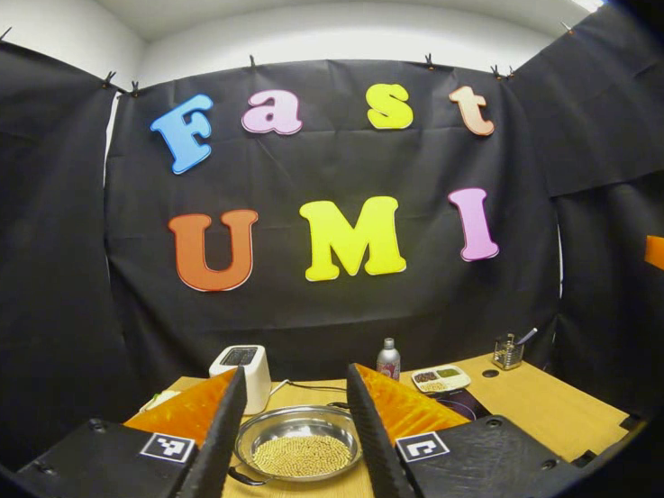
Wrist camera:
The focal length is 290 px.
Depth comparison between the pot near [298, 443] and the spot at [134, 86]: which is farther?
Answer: Farther: the spot at [134, 86]
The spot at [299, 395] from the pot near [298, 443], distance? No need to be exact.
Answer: I get 23 cm.
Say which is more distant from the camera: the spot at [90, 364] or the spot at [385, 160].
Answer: That would be the spot at [385, 160].
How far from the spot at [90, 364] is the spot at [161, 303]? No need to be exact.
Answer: Somewhere around 36 cm.
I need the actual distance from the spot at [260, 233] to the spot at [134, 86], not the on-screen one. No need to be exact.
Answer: Best guess: 103 cm.
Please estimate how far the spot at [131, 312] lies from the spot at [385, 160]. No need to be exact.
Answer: About 110 cm apart.
